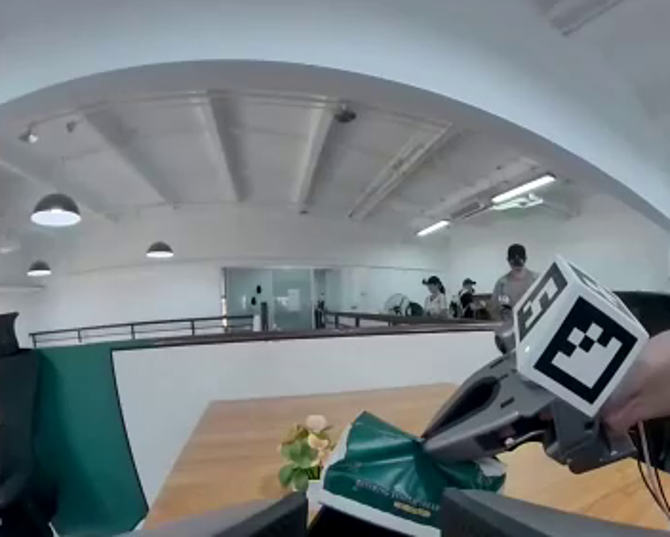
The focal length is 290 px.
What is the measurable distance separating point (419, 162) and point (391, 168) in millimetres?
588

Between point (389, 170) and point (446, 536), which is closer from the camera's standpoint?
point (446, 536)

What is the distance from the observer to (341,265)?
20.390 feet

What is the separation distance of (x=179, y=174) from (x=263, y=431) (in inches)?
217.15

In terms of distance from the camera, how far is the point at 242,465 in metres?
0.508

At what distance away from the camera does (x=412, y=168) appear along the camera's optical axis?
4490 mm

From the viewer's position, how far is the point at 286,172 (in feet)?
17.883

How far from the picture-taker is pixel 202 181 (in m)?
5.396

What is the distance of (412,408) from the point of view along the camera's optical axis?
82.9 centimetres

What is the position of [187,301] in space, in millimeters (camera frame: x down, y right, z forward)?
(567, -3003, 5613)

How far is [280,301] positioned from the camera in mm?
5924

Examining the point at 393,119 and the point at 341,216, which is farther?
the point at 341,216

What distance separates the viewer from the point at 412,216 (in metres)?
6.212

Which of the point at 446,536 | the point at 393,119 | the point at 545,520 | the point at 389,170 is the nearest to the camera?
the point at 545,520

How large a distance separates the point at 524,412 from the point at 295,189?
20.016ft

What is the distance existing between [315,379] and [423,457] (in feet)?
2.920

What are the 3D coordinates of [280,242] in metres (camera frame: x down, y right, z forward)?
(-0.539, -1.106, 6.025)

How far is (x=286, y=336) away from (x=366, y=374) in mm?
352

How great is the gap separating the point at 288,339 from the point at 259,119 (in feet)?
12.588

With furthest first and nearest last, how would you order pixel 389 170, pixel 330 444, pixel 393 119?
pixel 389 170
pixel 393 119
pixel 330 444

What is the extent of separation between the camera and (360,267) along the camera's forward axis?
244.90 inches

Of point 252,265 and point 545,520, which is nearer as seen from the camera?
point 545,520

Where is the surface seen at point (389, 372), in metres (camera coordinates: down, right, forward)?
(0.419, 0.220, 1.100)
